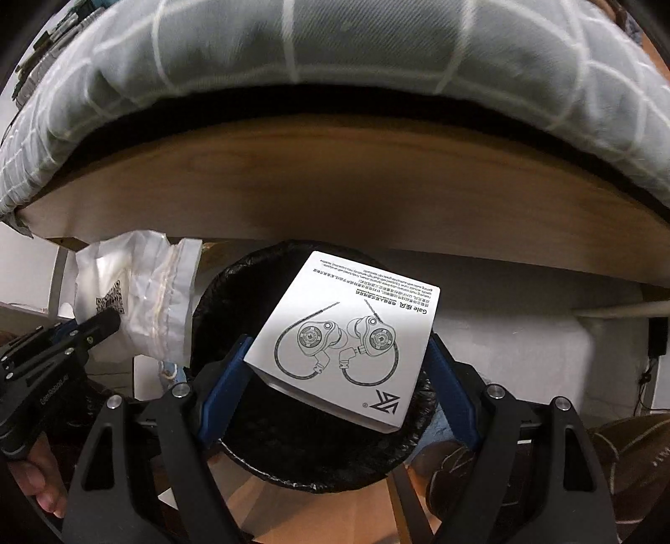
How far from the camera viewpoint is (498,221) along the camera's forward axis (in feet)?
0.566

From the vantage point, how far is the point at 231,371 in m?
0.085

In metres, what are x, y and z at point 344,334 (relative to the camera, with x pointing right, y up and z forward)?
(0.001, -0.026, 0.106)

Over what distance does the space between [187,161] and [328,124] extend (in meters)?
0.098

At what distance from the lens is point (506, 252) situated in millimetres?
230

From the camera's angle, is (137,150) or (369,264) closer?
(137,150)

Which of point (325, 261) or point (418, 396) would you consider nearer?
point (325, 261)

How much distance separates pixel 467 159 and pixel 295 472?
1.077 feet

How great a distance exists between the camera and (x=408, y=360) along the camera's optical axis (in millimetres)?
99

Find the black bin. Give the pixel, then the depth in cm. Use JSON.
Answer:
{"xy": [302, 439], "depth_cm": 29.2}

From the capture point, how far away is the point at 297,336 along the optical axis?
10.5 centimetres

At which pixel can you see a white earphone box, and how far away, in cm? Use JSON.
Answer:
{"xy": [347, 339], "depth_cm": 10.5}

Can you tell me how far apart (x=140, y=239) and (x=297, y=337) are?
0.464 feet

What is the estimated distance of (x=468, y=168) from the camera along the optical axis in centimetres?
12.2

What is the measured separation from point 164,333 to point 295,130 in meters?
0.156

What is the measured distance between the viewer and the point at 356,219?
8.14 inches

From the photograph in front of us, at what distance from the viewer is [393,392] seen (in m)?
0.090

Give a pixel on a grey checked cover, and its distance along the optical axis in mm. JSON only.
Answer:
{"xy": [335, 50], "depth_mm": 54}

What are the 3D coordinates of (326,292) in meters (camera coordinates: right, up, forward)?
(-0.007, -0.009, 0.120)

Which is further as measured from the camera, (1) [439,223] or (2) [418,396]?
(2) [418,396]
